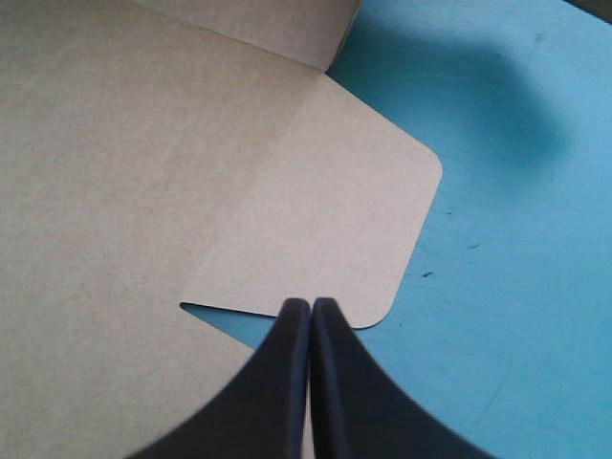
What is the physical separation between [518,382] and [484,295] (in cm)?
4.4

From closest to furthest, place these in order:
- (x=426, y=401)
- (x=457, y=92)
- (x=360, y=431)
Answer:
1. (x=360, y=431)
2. (x=426, y=401)
3. (x=457, y=92)

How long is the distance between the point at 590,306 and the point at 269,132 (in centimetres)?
19.9

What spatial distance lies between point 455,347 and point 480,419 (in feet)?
0.109

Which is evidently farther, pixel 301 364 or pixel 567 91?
pixel 567 91

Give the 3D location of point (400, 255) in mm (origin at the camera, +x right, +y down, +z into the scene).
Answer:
(51, 26, 254)

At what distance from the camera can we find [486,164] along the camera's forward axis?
29.1 centimetres

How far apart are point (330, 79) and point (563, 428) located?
23.4 cm

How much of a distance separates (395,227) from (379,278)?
3.3 centimetres

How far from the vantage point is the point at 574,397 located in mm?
228

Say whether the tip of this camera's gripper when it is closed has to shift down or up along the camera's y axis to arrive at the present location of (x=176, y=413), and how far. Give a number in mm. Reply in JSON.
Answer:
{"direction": "down", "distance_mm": 57}

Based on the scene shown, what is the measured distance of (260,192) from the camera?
26.8cm

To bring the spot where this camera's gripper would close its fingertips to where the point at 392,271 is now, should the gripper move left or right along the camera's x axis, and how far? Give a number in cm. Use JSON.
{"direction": "right", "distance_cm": 4.5}

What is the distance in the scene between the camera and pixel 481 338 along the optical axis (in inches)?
9.46

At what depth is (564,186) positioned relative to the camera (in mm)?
286

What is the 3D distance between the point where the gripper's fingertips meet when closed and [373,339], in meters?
0.124

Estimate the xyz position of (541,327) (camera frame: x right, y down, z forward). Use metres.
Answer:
(0.121, 0.062, 0.244)

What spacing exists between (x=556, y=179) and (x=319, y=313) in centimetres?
23.7

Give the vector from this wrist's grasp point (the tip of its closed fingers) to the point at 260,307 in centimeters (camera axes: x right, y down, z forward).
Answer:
(-2.4, 1.8, 11.4)

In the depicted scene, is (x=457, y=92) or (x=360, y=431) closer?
(x=360, y=431)

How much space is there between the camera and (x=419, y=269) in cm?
25.5

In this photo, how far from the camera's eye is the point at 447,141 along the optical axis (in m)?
0.299

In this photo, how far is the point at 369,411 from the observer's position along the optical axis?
0.072 m

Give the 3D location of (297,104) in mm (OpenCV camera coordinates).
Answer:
(-5, -64, 295)

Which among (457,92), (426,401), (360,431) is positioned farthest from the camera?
(457,92)

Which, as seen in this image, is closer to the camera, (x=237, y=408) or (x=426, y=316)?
(x=237, y=408)

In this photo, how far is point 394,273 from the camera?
0.249 metres
